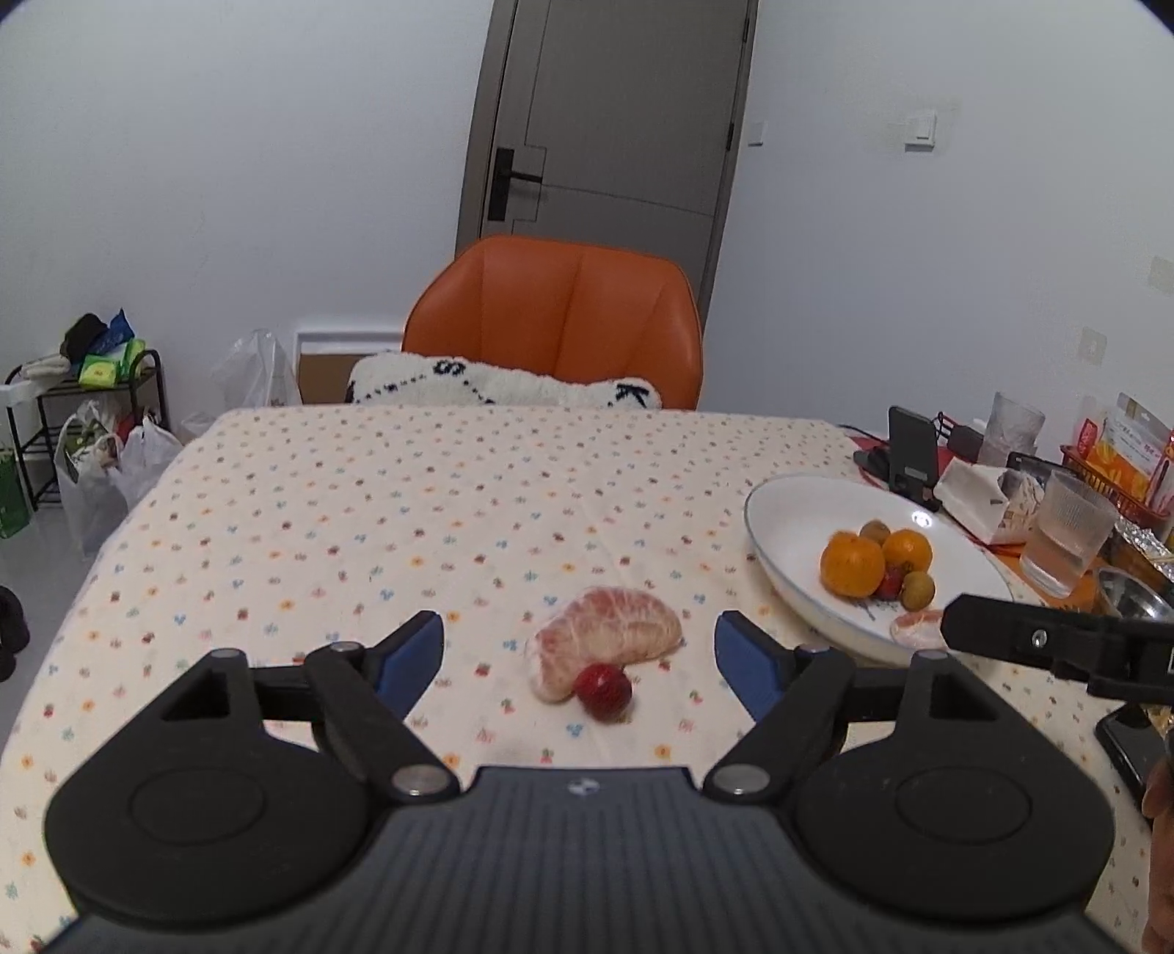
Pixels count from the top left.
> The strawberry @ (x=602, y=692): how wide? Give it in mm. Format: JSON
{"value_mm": 23}
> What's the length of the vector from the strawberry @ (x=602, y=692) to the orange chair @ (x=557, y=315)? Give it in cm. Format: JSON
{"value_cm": 74.5}
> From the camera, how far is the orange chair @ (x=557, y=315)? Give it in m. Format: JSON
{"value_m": 0.863}
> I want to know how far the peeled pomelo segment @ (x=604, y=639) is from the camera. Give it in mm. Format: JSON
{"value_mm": 254}
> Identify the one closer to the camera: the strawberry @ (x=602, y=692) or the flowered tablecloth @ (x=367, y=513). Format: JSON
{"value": "strawberry"}
